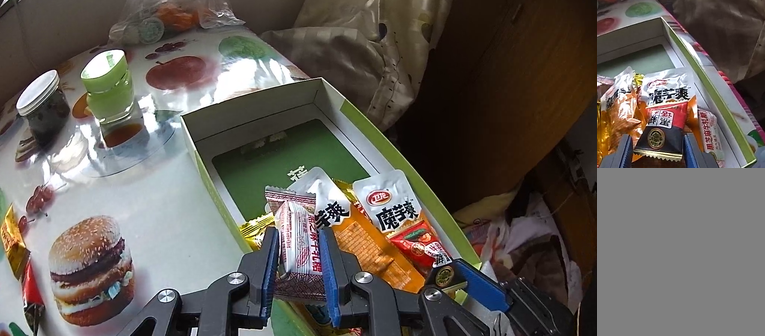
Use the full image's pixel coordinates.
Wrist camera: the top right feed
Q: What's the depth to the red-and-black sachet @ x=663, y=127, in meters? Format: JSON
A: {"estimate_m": 0.118}
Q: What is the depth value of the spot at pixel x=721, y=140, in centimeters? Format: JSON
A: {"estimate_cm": 15.8}
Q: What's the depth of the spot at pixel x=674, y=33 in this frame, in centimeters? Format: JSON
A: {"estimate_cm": 23.0}
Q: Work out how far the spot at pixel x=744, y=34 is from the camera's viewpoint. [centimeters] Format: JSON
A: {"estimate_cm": 50.5}
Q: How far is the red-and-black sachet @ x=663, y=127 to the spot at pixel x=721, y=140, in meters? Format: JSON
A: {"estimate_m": 0.068}
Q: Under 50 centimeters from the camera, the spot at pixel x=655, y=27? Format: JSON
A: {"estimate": true}
